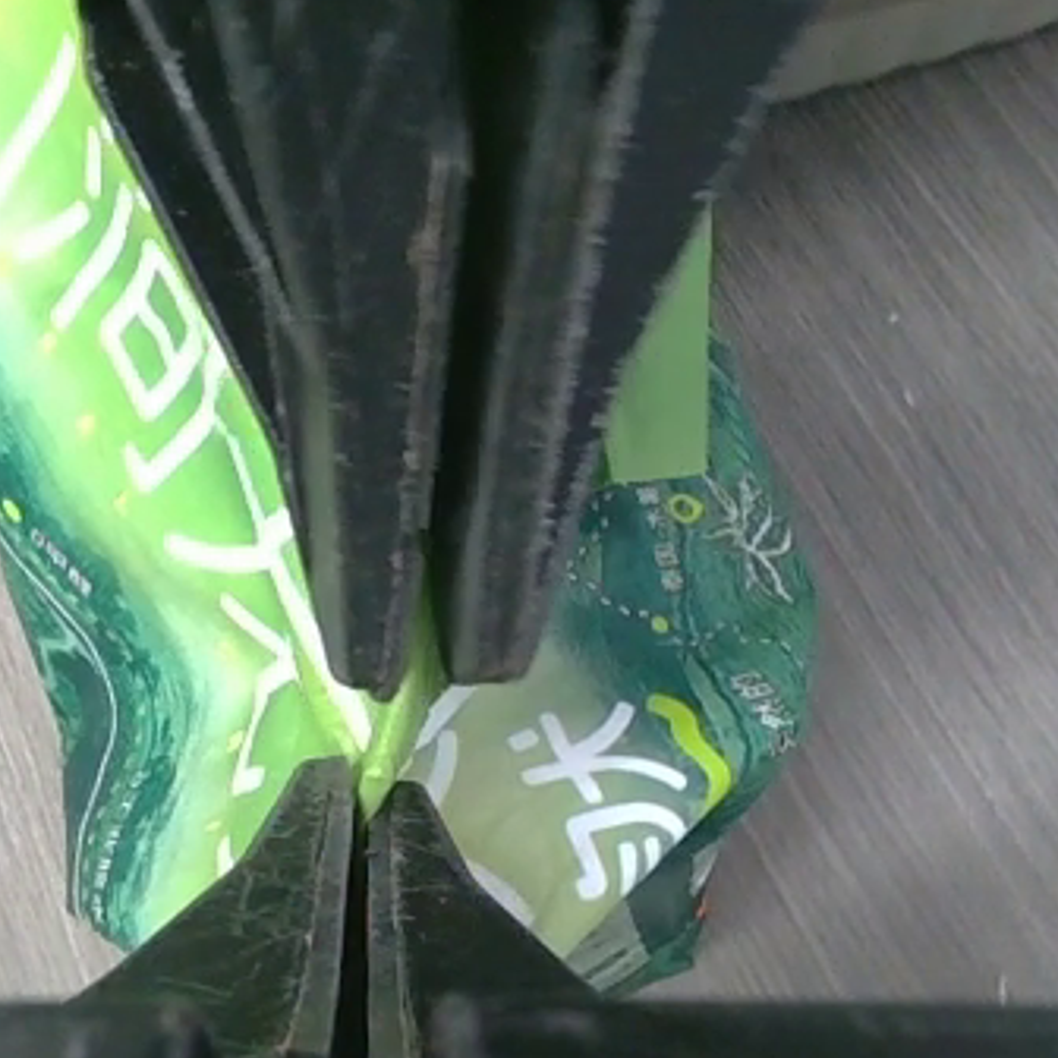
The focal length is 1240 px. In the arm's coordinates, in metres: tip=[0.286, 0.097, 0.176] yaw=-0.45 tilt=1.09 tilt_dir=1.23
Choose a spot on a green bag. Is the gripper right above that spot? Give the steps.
Green bag: pixel (590, 779)
Where the gripper would land: (359, 802)
Error right in the picture ≈ 0.026 m
Error up in the picture ≈ 0.005 m
Picture right, in the arm's axes = (cos(yaw), sin(yaw)) = (cos(-0.45), sin(-0.45)) = (0.900, -0.435)
Picture up, in the arm's axes = (-sin(yaw), cos(yaw)) = (0.435, 0.900)
Move = error right × picture right + error up × picture up = 0.026 × (0.900, -0.435) + 0.005 × (0.435, 0.900) = (0.026, -0.007) m
Goal = tip + move = (0.286, 0.097) + (0.026, -0.007) = (0.312, 0.090) m
Distance to move = √(0.026² + (-0.007)²) = 0.027 m
Lined up (within 0.02 m)? 0.027 ≥ 0.02, so no
